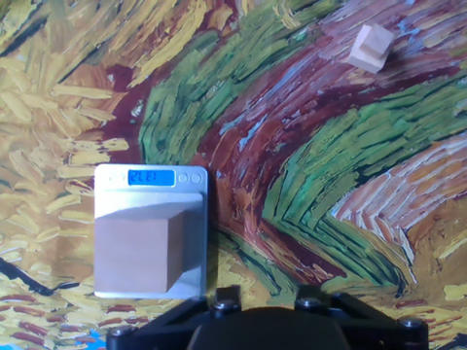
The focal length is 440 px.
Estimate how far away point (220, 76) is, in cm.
41.3
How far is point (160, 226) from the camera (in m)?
0.34
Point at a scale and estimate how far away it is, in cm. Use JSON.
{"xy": [150, 195], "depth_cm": 40.6}
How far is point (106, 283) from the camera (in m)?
0.35
